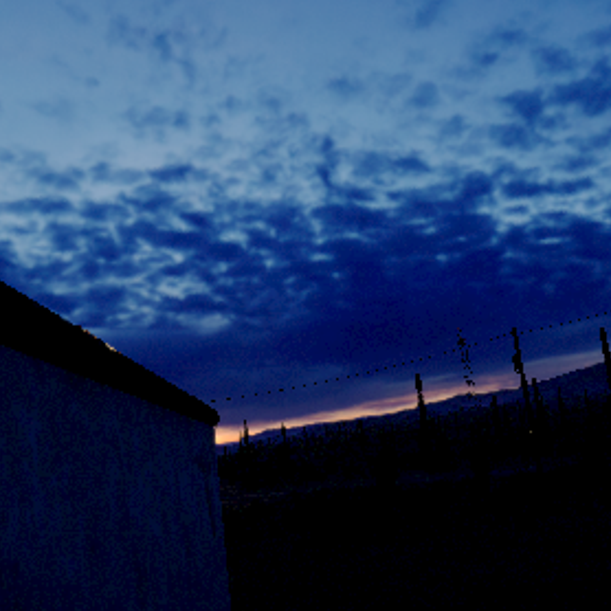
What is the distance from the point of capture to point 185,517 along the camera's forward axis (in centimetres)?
862

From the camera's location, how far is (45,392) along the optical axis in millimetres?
4347

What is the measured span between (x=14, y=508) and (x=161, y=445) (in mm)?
3970

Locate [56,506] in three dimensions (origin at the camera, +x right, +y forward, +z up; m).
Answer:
(-1.36, 4.30, -1.14)

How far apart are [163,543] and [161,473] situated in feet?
2.26

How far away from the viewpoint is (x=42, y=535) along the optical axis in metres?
4.05

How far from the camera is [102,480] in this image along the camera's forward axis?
209 inches

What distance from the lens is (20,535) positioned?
3.76 m

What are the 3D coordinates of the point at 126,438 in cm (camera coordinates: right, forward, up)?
(-142, 617, -110)

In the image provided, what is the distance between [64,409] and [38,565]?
101 cm

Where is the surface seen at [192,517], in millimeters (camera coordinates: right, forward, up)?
(-1337, 9107, -2630)

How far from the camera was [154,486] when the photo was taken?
279 inches

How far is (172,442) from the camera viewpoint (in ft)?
27.3

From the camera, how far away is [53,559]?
4166 millimetres

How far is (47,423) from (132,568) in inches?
82.2

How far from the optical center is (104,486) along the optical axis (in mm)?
5338
